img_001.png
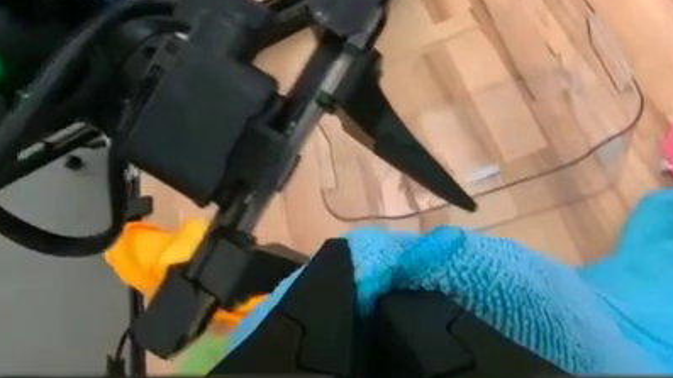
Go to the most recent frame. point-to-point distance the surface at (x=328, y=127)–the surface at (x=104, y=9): 416 mm
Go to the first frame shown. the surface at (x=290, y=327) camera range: 69 mm
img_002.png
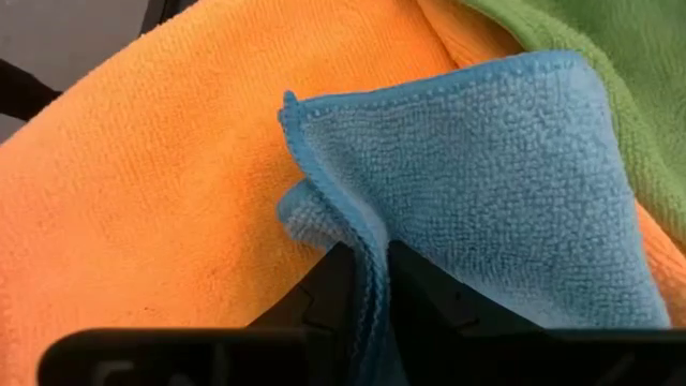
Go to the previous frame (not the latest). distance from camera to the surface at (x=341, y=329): 70 mm
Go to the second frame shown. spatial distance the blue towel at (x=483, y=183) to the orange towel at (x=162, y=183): 96 mm
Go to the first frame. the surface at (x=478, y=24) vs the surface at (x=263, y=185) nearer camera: the surface at (x=263, y=185)
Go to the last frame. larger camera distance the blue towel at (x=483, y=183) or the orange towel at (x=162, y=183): the orange towel
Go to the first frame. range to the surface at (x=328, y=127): 645 mm
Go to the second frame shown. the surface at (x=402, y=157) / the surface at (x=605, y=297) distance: 64 mm
